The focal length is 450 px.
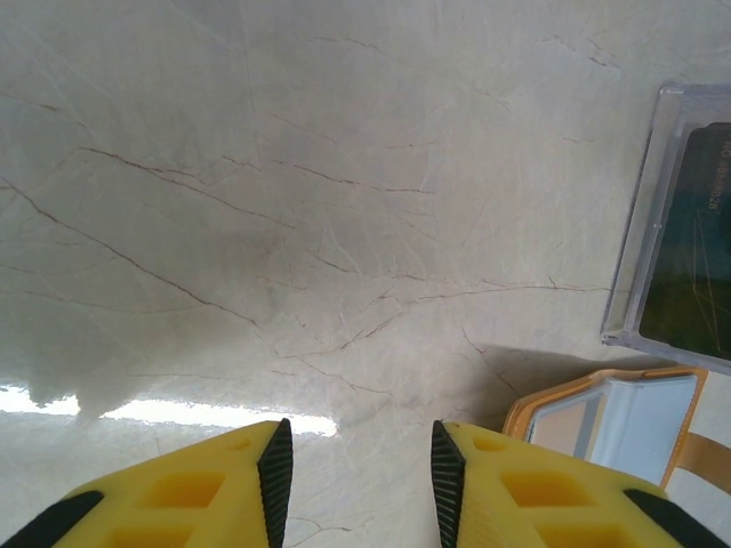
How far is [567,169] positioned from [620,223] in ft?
0.138

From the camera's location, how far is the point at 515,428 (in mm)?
152

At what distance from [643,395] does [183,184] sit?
0.697ft

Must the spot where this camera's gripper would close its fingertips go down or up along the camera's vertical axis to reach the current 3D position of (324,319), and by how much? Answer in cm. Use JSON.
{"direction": "up", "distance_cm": 2.3}

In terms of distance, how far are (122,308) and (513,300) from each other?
0.125 meters

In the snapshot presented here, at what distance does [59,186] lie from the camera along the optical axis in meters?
0.091

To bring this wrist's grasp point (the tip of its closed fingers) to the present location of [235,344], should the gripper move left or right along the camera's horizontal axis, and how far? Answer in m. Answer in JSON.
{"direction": "left", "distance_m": 0.033}

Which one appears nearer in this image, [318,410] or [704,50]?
[318,410]

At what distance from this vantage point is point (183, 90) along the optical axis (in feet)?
0.320

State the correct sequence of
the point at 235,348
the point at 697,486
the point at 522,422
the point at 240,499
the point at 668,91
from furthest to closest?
the point at 697,486
the point at 668,91
the point at 522,422
the point at 235,348
the point at 240,499

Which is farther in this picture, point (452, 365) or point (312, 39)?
point (452, 365)

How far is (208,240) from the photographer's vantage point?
0.352 ft

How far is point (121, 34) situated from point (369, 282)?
83 millimetres

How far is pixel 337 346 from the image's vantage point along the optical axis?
0.431 ft

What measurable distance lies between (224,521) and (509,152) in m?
0.131

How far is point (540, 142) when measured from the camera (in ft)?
0.490

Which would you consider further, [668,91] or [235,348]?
[668,91]

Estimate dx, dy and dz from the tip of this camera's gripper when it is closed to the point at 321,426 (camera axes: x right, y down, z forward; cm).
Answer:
(-1.2, 1.1, 4.3)

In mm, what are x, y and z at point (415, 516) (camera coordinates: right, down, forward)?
(21, 90, 165)

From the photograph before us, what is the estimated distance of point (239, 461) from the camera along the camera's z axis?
7.1 cm

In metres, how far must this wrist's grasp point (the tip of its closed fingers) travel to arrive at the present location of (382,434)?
0.058

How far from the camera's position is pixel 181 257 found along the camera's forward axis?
0.346 feet

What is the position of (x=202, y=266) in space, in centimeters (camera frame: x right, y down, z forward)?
(-3.8, -0.2, 10.8)

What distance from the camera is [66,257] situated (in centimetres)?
9.5

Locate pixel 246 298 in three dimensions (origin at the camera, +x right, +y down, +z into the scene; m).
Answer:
(-0.029, 0.006, 0.115)

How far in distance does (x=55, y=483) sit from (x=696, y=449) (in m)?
0.285

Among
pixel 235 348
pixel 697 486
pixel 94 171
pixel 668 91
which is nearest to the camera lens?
pixel 94 171
